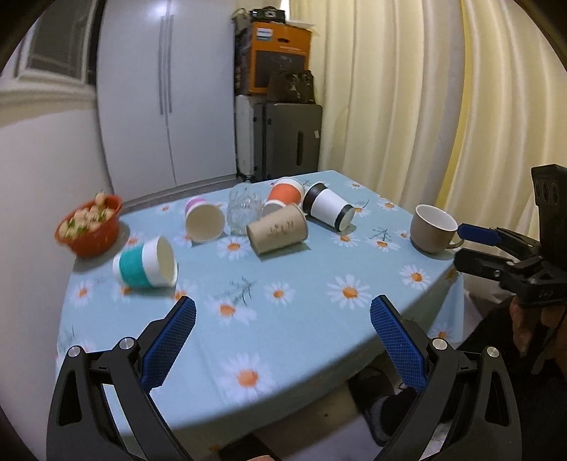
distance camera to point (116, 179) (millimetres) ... 1230
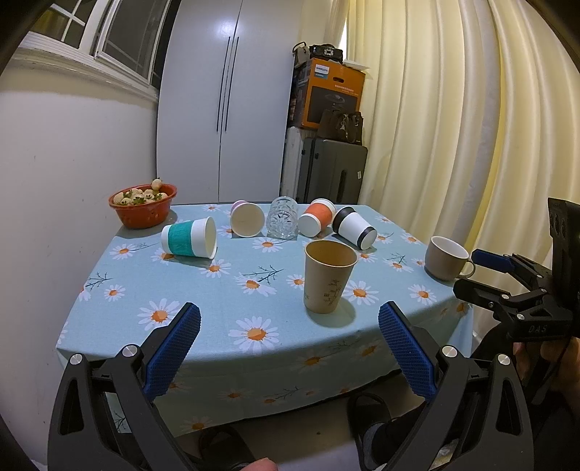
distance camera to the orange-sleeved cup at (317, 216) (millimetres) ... 499
